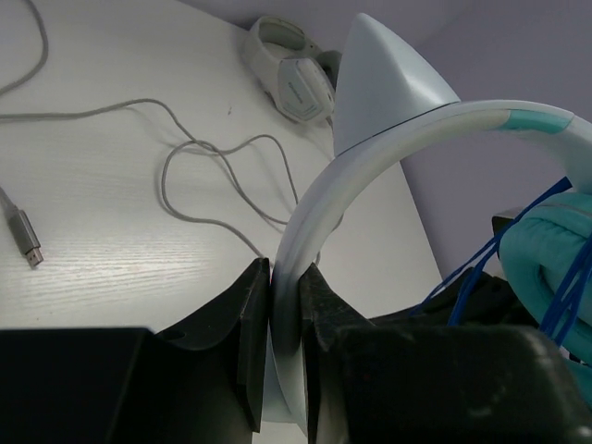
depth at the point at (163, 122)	45.0 cm
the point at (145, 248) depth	37.9 cm
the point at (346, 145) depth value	12.4 cm
